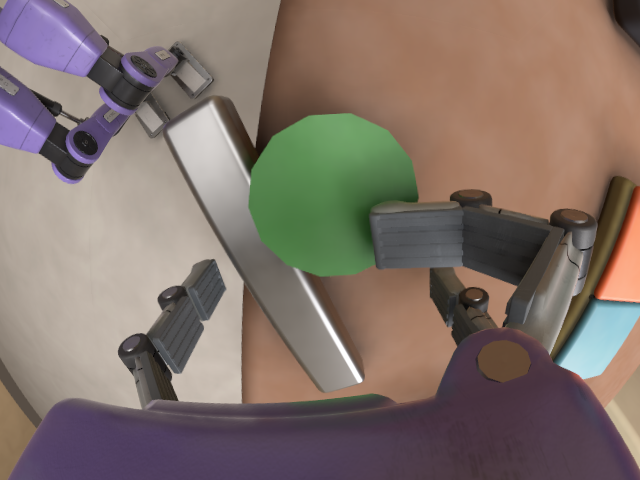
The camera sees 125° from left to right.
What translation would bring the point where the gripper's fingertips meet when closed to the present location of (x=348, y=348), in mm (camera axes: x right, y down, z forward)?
(17, 56, 29)

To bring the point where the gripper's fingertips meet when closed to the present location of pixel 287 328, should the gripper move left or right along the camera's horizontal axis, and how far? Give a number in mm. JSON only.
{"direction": "left", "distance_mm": 19}

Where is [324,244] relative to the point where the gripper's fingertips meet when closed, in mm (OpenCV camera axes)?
(1, -10, -41)

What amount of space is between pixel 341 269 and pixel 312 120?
0.055 metres

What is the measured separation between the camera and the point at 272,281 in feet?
0.497

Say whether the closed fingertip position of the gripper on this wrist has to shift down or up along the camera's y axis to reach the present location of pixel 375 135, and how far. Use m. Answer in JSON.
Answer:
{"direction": "up", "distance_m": 0.046}

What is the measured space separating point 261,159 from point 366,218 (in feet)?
0.136

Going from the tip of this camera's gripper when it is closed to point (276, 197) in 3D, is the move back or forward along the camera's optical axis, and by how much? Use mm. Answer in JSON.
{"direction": "back", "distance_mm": 48}

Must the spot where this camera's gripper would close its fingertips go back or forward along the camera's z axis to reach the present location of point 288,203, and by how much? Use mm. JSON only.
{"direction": "back", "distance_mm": 47}

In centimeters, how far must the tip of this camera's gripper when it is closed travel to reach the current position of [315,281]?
1.7

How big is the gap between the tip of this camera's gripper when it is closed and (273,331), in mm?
81

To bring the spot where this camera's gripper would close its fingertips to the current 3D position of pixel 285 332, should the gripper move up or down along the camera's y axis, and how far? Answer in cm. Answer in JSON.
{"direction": "down", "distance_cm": 4.2}

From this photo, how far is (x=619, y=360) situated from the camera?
0.830 ft

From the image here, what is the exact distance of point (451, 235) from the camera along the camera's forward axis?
0.084m

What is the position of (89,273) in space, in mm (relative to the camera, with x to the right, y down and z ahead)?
(-1109, 161, 1104)

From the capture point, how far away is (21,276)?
1127 millimetres

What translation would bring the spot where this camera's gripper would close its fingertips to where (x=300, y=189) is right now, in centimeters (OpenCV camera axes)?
(-0.7, -2.9, -4.9)

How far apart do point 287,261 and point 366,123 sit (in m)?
0.057

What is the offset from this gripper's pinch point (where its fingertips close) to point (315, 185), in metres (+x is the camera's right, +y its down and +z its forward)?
(-0.002, -0.030, -0.049)

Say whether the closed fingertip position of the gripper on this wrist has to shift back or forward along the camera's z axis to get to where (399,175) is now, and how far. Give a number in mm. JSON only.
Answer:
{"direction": "back", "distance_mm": 51}
